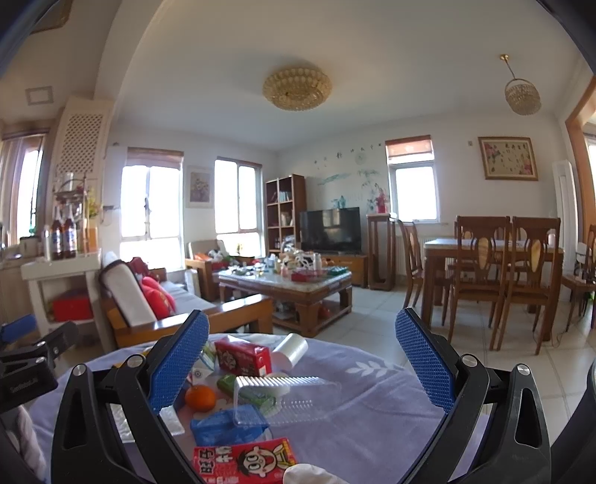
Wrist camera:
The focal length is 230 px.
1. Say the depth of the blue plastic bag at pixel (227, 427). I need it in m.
0.17m
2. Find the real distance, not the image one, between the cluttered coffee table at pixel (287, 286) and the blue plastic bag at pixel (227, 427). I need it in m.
1.80m
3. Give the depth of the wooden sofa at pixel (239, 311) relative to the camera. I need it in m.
1.08m
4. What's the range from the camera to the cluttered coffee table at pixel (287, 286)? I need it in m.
1.97m
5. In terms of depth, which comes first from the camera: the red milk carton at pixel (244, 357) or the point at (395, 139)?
The red milk carton at pixel (244, 357)
